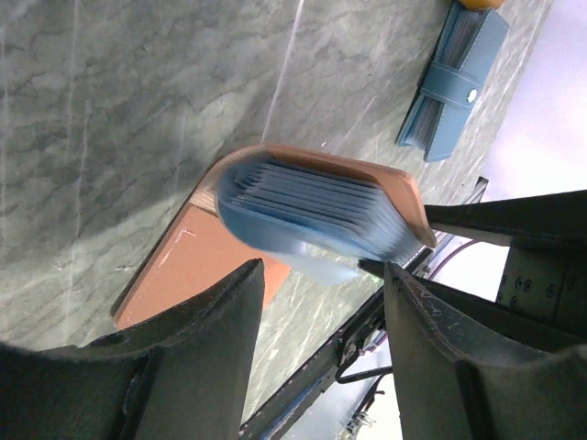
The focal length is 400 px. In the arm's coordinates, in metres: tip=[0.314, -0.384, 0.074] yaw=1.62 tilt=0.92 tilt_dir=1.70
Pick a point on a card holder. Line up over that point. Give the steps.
Card holder: at (473, 32)
Spot straight below the gripper: (287, 245)
Offset right in the image ≈ 0.189 m
Offset up in the image ≈ 0.021 m
Image right, in the arm's axes = (cos(yaw), sin(yaw)) = (cos(1.62), sin(1.62)) = (-0.049, 0.999)
Image up, in the arm's axes = (-sin(yaw), cos(yaw)) = (-0.999, -0.049)
Move = offset right × image right + offset up × image up = 0.189 × (-0.049, 0.999) + 0.021 × (-0.999, -0.049) = (-0.030, 0.188) m
Goal = tip + move = (0.314, -0.384) + (-0.030, 0.188) = (0.284, -0.196) m
Distance to move = √((-0.030)² + 0.188²) = 0.190 m
Lined up before the move (within 0.02 m)? 0.190 ≥ 0.02, so no
